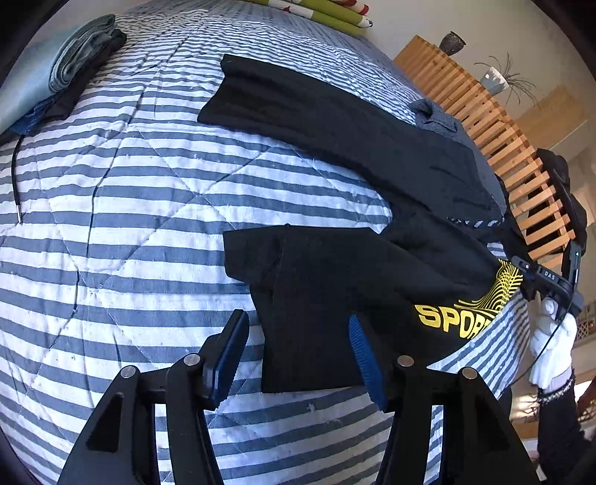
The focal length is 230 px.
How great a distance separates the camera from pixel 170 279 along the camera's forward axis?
11.6 centimetres

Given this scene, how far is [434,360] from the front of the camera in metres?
0.16

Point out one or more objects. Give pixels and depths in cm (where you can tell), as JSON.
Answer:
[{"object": "striped bedspread", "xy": [130, 224], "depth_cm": 11.4}, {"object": "cable", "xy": [13, 180]}]

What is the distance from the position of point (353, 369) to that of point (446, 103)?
43.52 inches

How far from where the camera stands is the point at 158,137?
0.14 meters

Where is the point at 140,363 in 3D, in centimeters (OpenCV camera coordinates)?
(-8.5, 5.9, 9.2)

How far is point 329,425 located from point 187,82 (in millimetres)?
333

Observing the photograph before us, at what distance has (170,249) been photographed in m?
0.12

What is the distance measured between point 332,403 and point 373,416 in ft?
0.14

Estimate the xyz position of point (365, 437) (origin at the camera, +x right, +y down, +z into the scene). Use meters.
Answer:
(0.051, 0.136, 0.124)

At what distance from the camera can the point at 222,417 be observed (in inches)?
3.91

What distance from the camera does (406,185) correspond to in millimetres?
229

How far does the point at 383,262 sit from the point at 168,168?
0.18m

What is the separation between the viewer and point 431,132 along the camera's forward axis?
30.9 cm

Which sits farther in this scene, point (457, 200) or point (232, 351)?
point (457, 200)

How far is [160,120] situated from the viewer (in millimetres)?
146

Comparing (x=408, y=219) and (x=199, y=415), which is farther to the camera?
(x=408, y=219)

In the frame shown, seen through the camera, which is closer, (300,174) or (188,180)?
(188,180)
